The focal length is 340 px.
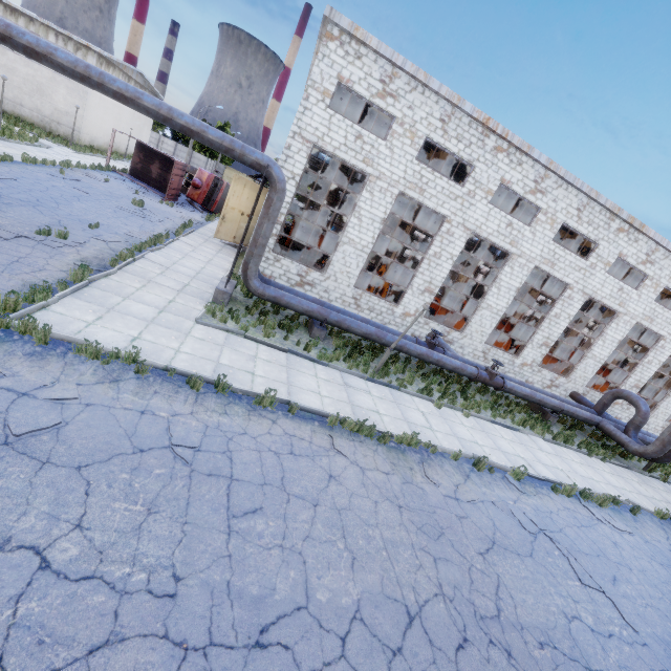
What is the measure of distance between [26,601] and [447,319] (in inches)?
875

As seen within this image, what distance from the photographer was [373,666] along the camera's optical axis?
4234mm

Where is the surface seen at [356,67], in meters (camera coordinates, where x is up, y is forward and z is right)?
(11.08, 13.88, 0.89)

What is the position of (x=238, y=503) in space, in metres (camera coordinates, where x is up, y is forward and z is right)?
(-2.73, 5.44, -1.57)

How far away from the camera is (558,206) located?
57.5ft

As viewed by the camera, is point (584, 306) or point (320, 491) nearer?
point (320, 491)

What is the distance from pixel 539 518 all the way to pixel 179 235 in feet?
64.4

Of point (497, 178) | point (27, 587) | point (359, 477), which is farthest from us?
point (497, 178)

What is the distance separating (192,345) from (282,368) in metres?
2.62

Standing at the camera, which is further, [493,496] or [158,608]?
[493,496]

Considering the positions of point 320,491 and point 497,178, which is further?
point 497,178

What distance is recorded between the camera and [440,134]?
50.4 feet

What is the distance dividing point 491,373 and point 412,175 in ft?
33.0

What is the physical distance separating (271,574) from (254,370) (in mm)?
5399

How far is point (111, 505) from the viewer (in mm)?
4566

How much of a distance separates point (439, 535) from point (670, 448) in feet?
52.1

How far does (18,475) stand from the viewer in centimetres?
439

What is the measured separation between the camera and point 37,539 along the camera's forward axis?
389cm

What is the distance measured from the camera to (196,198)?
2895 cm

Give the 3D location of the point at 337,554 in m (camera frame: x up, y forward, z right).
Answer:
(-3.53, 5.41, 0.03)

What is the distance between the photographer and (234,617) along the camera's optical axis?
4.05 metres

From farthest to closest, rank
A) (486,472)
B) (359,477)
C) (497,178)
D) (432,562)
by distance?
1. (497,178)
2. (486,472)
3. (359,477)
4. (432,562)

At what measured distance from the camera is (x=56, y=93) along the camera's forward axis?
2891 cm
